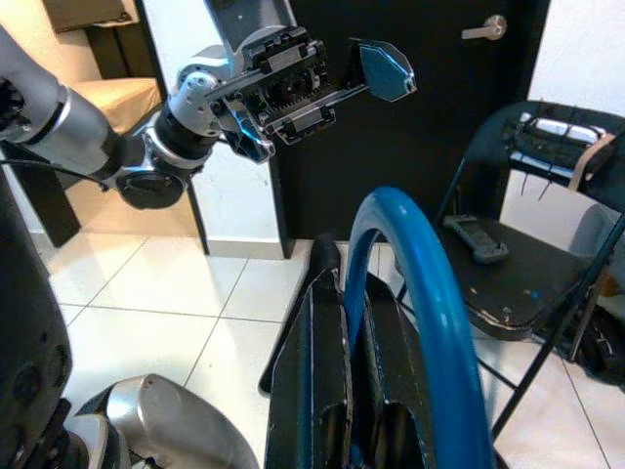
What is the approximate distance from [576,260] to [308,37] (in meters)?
0.95

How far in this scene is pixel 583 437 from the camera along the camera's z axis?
90.1 cm

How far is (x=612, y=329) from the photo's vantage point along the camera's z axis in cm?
101.5

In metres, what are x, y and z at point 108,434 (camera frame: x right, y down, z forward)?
(-0.173, 0.181, 0.335)

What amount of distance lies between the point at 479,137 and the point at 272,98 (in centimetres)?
88.9

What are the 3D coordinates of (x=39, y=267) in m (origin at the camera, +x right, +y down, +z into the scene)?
(-0.177, 0.028, 0.257)

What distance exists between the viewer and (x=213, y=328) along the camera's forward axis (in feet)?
4.22

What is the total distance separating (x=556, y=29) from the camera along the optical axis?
1.02m

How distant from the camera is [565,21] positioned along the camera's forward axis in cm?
100.2

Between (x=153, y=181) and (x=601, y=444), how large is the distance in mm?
1102

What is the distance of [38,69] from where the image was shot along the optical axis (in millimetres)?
297

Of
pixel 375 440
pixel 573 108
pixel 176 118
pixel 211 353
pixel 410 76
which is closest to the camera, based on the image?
pixel 375 440

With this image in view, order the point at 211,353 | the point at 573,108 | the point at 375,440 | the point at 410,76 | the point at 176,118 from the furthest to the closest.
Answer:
the point at 211,353
the point at 573,108
the point at 176,118
the point at 410,76
the point at 375,440

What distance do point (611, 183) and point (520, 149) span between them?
0.19 meters

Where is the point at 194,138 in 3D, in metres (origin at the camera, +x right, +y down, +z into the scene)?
(-0.101, -0.075, 0.344)

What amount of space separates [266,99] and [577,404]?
112.3 cm

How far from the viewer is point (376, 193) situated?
0.07 meters

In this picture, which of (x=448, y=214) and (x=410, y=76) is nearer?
(x=410, y=76)

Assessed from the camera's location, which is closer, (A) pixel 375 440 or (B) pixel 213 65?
(A) pixel 375 440

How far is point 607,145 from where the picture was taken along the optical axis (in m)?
0.80

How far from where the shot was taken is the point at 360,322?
0.08m

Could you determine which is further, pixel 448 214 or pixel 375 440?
pixel 448 214

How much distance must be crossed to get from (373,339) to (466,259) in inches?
36.69
